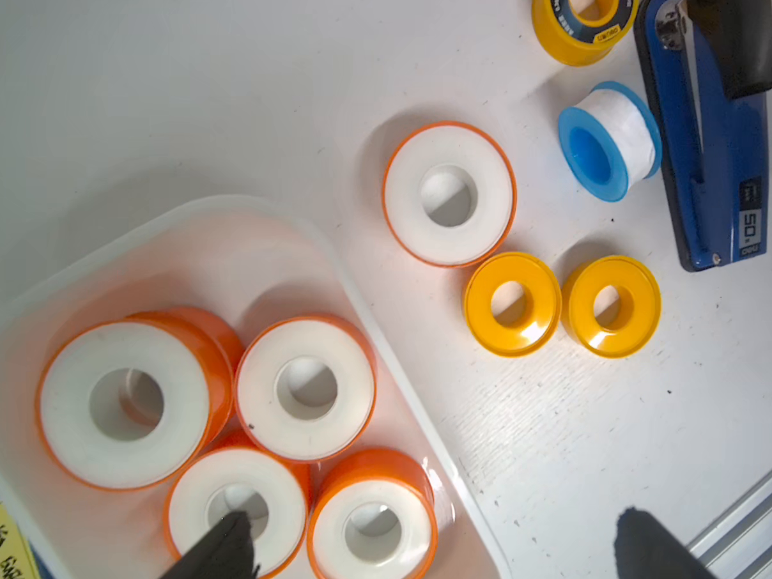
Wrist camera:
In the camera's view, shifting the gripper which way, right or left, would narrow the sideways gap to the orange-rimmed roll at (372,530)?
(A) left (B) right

A

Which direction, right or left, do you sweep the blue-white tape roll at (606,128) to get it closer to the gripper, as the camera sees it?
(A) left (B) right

A

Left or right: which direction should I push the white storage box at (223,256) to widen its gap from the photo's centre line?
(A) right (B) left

B

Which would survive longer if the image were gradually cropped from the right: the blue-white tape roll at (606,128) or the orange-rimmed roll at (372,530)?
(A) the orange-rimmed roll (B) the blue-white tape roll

A

